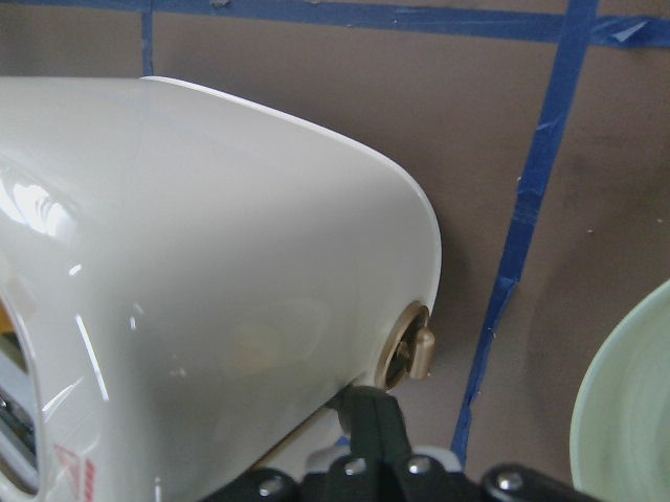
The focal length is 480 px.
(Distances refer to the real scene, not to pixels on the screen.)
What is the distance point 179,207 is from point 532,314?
0.516 ft

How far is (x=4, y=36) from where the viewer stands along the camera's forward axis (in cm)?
39.4

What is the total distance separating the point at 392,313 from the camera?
181 mm

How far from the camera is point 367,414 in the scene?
0.14 m

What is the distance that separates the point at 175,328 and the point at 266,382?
1.20 inches

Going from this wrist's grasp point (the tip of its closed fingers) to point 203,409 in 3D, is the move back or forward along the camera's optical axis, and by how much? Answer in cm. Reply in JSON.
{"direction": "back", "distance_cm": 4.4}

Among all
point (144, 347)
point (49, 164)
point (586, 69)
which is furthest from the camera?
point (586, 69)

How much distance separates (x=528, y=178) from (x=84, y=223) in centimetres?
16.3

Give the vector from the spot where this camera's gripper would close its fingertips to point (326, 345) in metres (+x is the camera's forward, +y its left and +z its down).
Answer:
(-0.010, 0.015, -0.030)

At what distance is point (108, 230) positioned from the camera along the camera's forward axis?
11.6 centimetres

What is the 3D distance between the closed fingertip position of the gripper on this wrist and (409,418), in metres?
0.11

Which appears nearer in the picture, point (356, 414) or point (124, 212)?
point (124, 212)

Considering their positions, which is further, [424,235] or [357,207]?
[424,235]

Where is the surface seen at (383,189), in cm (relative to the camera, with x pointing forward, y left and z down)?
(18.9, -1.7, -2.3)

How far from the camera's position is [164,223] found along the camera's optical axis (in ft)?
0.41

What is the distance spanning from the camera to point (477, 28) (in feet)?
0.64

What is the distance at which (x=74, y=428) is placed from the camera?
114 mm

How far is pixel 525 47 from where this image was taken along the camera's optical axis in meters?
0.19

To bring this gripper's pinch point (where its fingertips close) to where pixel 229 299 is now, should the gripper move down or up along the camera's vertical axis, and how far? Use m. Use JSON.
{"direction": "up", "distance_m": 0.047}

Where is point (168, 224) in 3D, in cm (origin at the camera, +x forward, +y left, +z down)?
(12.4, 4.4, -0.6)

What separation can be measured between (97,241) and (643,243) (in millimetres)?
185

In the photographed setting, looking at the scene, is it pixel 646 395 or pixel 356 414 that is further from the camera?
pixel 646 395

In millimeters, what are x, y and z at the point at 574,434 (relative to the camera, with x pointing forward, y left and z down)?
(191, -92, 74)

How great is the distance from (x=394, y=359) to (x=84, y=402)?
11.2cm

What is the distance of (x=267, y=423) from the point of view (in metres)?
0.13

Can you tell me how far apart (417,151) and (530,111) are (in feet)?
0.17

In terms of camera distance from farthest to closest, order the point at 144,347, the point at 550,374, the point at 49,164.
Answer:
1. the point at 550,374
2. the point at 49,164
3. the point at 144,347
